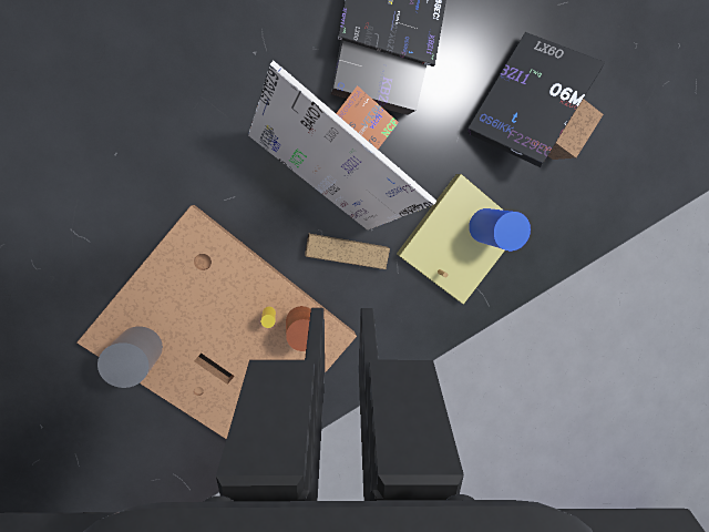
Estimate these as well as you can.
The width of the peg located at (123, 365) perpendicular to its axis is 1.5 inches.
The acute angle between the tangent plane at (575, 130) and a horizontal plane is 0°.
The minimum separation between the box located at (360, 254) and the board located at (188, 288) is 1.1 inches.
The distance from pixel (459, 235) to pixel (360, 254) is 3.9 inches.
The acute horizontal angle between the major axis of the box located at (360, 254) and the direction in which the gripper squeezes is 10°.
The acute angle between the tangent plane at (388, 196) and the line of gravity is 18°.
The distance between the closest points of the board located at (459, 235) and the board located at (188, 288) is 3.4 inches.
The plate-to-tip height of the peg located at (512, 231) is 2.0 inches.
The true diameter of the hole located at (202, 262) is 0.6 inches.
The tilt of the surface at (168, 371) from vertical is 90°.
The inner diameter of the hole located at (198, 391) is 0.4 inches.
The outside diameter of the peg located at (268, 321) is 0.5 inches.
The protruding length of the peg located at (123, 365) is 1.6 inches.
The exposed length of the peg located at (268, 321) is 1.0 inches.
